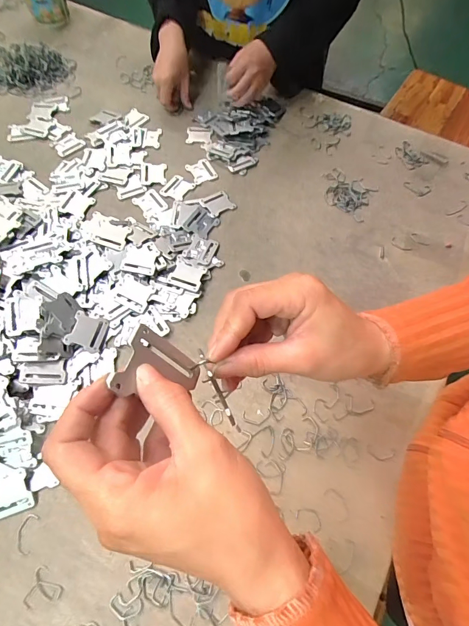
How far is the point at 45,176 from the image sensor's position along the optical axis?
64.2cm

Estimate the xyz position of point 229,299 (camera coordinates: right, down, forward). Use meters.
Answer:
(-0.003, -0.008, 0.234)

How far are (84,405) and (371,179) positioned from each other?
64.4 cm

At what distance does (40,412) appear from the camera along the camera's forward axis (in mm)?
459

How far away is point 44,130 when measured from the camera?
695 millimetres

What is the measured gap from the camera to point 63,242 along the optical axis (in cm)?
53.4

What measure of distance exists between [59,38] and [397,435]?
39.89 inches

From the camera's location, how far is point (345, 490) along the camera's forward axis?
1.380 feet

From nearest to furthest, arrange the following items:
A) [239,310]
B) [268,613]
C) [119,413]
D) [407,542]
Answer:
[268,613], [119,413], [239,310], [407,542]

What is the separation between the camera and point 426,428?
380 millimetres

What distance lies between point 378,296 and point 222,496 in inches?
18.19

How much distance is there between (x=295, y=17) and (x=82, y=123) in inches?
19.08

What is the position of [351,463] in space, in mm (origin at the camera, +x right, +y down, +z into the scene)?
(144, 184, 435)

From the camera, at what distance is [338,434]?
0.451 m

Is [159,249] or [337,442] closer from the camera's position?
[337,442]

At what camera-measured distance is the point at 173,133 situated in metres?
0.698

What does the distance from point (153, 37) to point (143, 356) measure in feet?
2.457

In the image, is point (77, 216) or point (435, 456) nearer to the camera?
point (435, 456)

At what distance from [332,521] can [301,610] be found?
296 millimetres

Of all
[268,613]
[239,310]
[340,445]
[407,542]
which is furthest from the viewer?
[340,445]

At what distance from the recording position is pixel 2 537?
1.345 feet

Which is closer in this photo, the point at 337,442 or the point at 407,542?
the point at 407,542

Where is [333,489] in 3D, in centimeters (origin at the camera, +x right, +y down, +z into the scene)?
(11.8, 20.9, 42.2)
